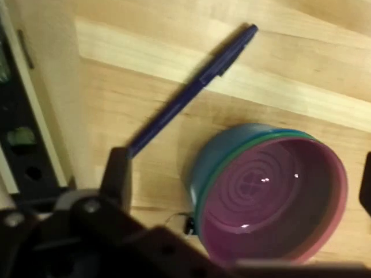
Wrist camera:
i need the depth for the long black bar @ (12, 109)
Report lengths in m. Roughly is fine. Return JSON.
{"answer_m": 0.27}
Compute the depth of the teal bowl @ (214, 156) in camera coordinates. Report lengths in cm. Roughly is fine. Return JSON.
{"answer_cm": 32}
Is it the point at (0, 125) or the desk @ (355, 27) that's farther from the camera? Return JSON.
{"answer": "desk @ (355, 27)"}
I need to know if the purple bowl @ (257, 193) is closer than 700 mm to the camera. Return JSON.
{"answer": true}
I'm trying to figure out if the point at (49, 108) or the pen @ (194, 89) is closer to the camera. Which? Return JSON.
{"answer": "point at (49, 108)"}
